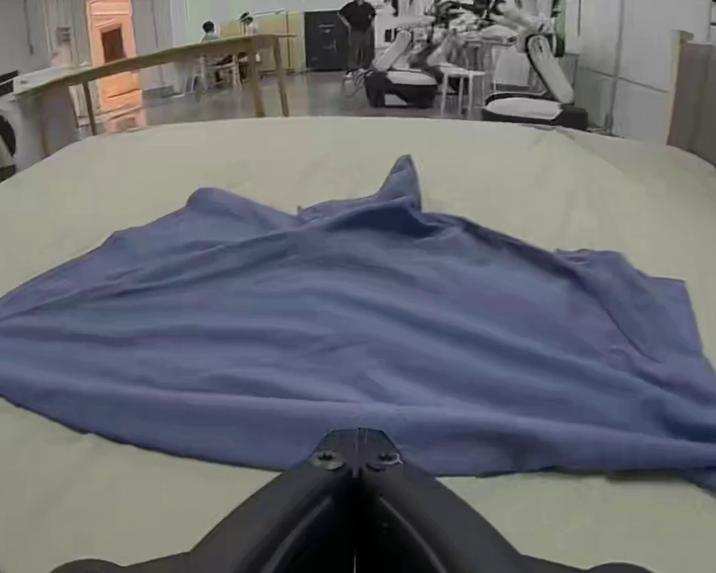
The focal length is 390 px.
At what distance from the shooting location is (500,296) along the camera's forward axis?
1.002 ft

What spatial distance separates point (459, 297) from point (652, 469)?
194mm

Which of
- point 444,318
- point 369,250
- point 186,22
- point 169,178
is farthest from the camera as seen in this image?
point 186,22

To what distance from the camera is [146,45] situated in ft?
17.858

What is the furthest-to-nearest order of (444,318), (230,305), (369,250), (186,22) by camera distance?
1. (186,22)
2. (369,250)
3. (230,305)
4. (444,318)

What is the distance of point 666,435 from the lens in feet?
0.629

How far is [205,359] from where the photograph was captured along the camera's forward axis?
263mm

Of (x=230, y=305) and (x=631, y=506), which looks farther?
(x=230, y=305)

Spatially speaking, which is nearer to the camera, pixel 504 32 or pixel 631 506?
pixel 631 506

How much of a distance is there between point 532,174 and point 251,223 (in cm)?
46.2

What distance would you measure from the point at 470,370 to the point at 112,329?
28.2 centimetres

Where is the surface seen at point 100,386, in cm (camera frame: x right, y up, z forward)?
(-18.2, -7.3, 23.4)

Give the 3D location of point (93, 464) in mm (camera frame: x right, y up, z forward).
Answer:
(-160, -110, 186)

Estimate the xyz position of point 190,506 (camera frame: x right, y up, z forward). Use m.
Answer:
(-0.088, -0.117, 0.174)

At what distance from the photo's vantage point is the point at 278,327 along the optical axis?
290 millimetres

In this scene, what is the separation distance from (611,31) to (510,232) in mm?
3469

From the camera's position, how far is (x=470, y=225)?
0.384 metres

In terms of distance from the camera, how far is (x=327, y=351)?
0.893 ft

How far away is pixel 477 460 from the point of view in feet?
0.655

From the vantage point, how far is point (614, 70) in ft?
8.151

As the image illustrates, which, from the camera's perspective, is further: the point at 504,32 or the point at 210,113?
the point at 210,113

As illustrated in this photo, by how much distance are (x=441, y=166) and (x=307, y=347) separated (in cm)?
46.0

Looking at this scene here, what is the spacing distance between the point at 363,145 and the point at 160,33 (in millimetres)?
7081
